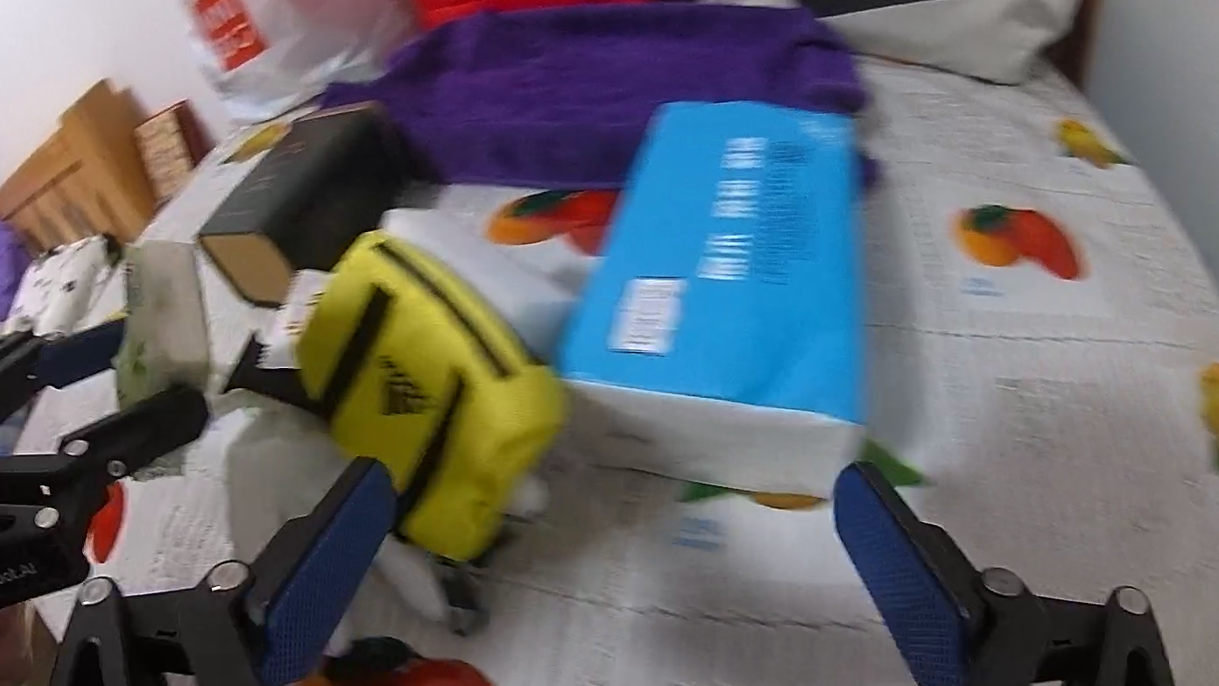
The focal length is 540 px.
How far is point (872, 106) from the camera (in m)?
0.315
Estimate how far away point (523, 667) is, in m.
0.143
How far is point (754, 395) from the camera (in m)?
0.136
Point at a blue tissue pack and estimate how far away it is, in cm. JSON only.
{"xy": [711, 357], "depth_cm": 14.3}
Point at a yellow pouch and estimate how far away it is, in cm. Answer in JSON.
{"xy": [419, 381], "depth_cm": 15.8}
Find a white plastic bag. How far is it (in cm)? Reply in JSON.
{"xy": [287, 13], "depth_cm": 37.2}
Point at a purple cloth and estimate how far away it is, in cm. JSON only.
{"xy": [536, 96], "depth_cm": 37.0}
